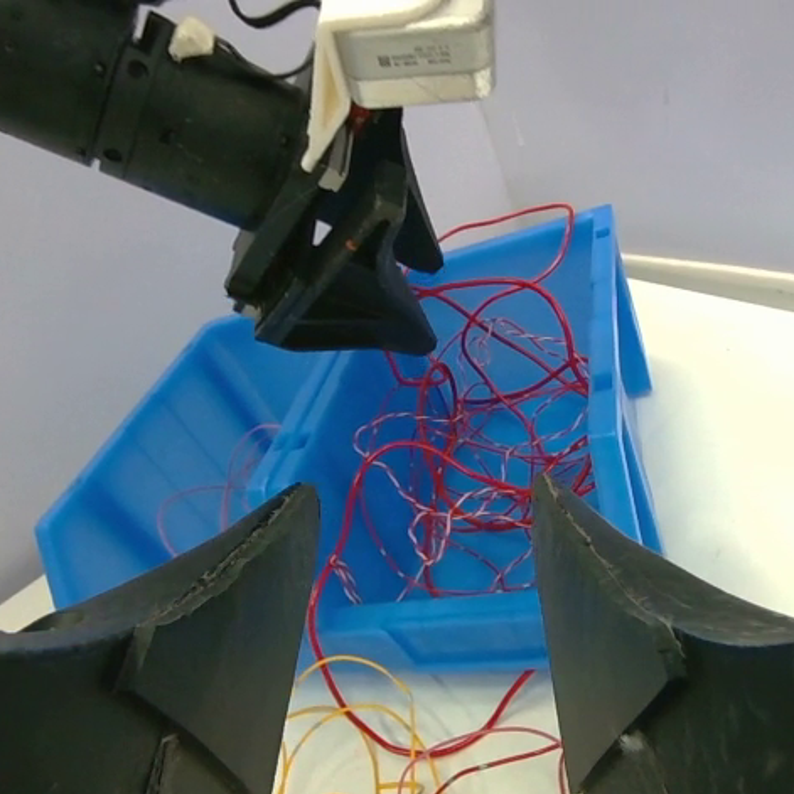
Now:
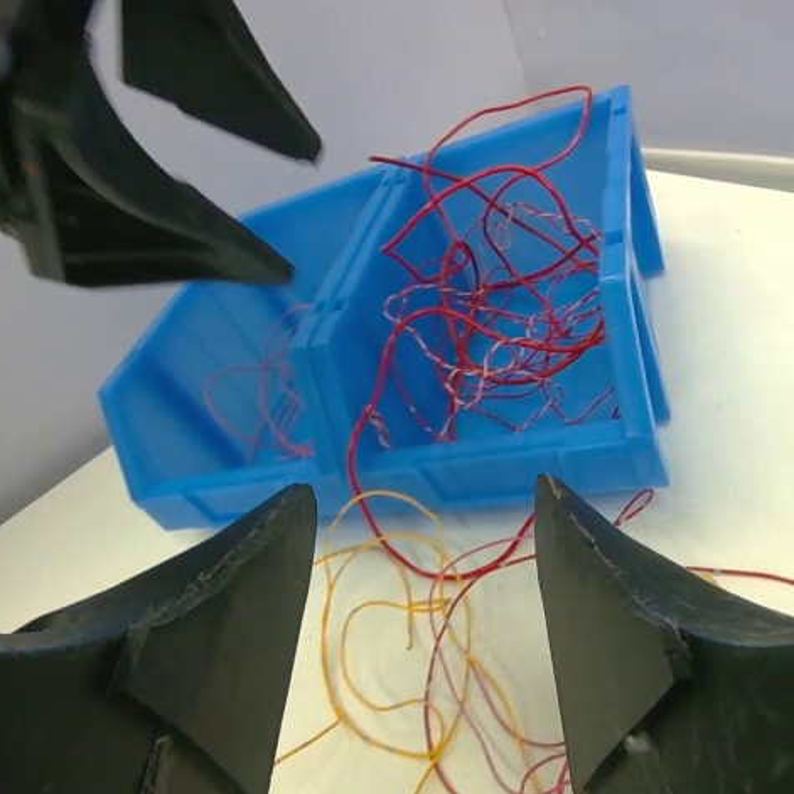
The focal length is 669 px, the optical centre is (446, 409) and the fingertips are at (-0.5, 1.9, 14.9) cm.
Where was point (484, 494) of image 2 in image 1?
[463, 658]
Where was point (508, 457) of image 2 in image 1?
[488, 621]
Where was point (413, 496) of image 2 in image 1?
[381, 662]
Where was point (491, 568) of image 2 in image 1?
[470, 744]
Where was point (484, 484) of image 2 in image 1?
[462, 647]
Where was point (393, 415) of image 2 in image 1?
[361, 562]
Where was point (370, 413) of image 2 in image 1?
[334, 563]
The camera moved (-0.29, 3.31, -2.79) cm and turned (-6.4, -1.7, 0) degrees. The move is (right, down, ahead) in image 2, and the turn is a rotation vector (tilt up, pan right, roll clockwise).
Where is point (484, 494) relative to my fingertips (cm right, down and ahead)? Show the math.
Match in image 1: (463, 658)
Lens distortion: small
Corrected for the turn = (463, 658) rotated by (6.4, 1.7, 0) degrees = (482, 576)
Parallax in y = 576 − 494 = 82 px
Pixels from centre = 576 − 409 = 167 px
Depth = (focal length × move down − pixels from centre × move ahead) ÷ parallax = (669 × 3.31 − 167 × (-2.79)) ÷ 82 = (2214.39 − (-465.93)) ÷ 82 = 2680.32 ÷ 82 = 32.7 cm
Right of the camera = (x − centre x) × depth ÷ focal length = (484 − 446) × 32.7 ÷ 669 = 1.9 cm
Down from the camera = (y − centre y) × depth ÷ focal length = (494 − 409) × 32.7 ÷ 669 = 4.2 cm
From the fingertips = (right, down, depth) − fingertips = (1.9, 4.2, 32.7) − (-0.5, 1.9, 14.9) = (2.4, 2.3, 17.8) cm
Between the fingers? no
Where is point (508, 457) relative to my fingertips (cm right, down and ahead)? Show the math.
Match in image 1: (488, 621)
Lens distortion: small
Corrected for the turn = (488, 621) rotated by (6.4, 1.7, 0) degrees = (507, 542)
Parallax in y = 542 − 457 = 85 px
Pixels from centre = 542 − 409 = 133 px
Depth = (focal length × move down − pixels from centre × move ahead) ÷ parallax = (669 × 3.31 − 133 × (-2.79)) ÷ 85 = (2214.39 − (-371.07)) ÷ 85 = 2585.46 ÷ 85 = 30.4 cm
Right of the camera = (x − centre x) × depth ÷ focal length = (508 − 446) × 30.4 ÷ 669 = 2.8 cm
Down from the camera = (y − centre y) × depth ÷ focal length = (457 − 409) × 30.4 ÷ 669 = 2.2 cm
From the fingertips = (right, down, depth) − fingertips = (2.8, 2.2, 30.4) − (-0.5, 1.9, 14.9) = (3.3, 0.3, 15.5) cm
Between the fingers? no
